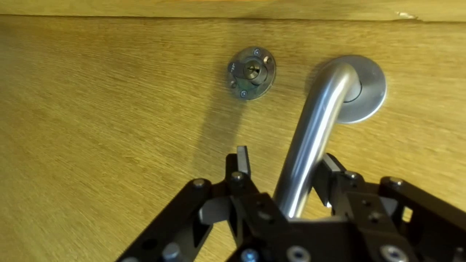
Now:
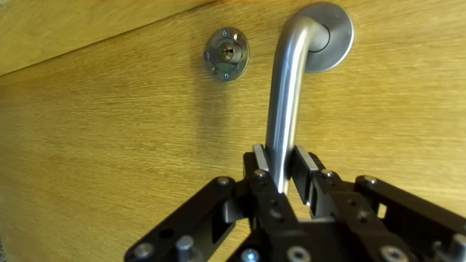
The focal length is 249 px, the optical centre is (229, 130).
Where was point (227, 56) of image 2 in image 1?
[251, 75]
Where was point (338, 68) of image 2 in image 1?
[358, 125]
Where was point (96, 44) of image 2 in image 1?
[126, 19]
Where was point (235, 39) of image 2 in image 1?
[264, 61]
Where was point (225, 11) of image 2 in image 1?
[265, 32]
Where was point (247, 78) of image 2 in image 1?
[263, 103]
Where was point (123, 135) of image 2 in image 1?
[117, 115]
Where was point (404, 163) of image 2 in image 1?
hidden
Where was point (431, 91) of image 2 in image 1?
[445, 181]
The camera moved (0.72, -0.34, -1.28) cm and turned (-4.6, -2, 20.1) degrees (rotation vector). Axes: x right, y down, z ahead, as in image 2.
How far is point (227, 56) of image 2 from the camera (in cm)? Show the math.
Match in image 1: (251, 75)
Lens distortion: small
Without the rotation = (251, 75) rotated by (4.6, 2, -20.1) degrees = (236, 48)
Parallax in x = 236 - 227 = 9 px, too small to triangulate
Estimated depth ≈ 21.2 cm
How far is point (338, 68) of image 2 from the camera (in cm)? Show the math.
Match in image 1: (358, 125)
Lens distortion: small
Without the rotation = (358, 125) rotated by (4.6, 2, -20.1) degrees = (357, 58)
Parallax in x = 357 - 338 = 19 px
Pixels from centre = 357 - 229 = 128 px
Depth = (focal length * move right - pixels from centre * move ahead) / parallax = (249 * 0.72 - 128 * (-1.28)) / 19 = (179.28 - (-163.84)) / 19 = 343.12 / 19 = 18.1 cm
